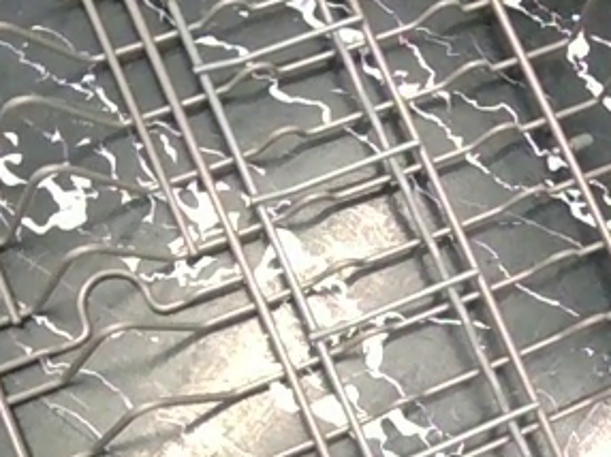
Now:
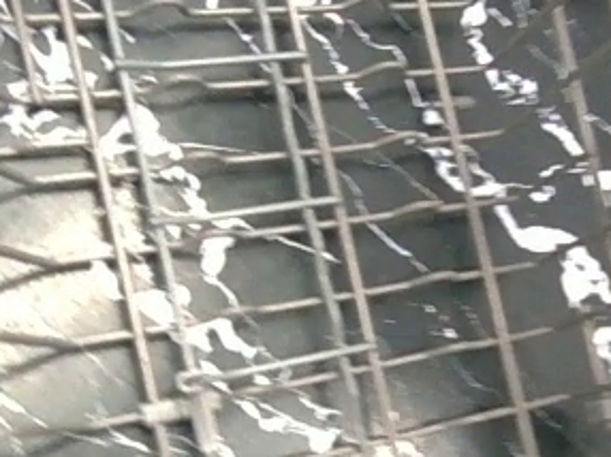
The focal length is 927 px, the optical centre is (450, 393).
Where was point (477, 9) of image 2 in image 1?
[579, 42]
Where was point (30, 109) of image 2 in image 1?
[190, 260]
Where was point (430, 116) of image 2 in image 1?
[552, 162]
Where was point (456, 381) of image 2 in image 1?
out of view
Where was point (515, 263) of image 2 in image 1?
out of view
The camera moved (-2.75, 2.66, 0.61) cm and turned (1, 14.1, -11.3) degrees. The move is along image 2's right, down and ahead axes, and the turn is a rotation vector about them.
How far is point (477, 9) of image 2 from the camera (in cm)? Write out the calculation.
Match in image 1: (579, 42)
Lens distortion: small
Corrected for the turn = (579, 42) rotated by (-1, -14.1, 11.3) degrees = (415, 74)
Disparity in y = 74 - 9 = 65 px
Pixels from centre = 74 - 393 = -319 px
Depth = (focal length · move down - pixels from centre · move ahead) / disparity = (927 · 2.66 - (-319) · 0.61) / 65 = (2465.82 - (-194.59)) / 65 = 2660.41 / 65 = 40.9 cm
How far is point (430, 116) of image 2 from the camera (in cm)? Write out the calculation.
Match in image 1: (552, 162)
Lens distortion: small
Corrected for the turn = (552, 162) rotated by (-1, -14.1, 11.3) degrees = (366, 181)
Disparity in y = 181 - 116 = 65 px
Pixels from centre = 181 - 393 = -212 px
Depth = (focal length · move down - pixels from centre · move ahead) / disparity = (927 · 2.66 - (-212) · 0.61) / 65 = (2465.82 - (-129.32)) / 65 = 2595.14 / 65 = 39.9 cm
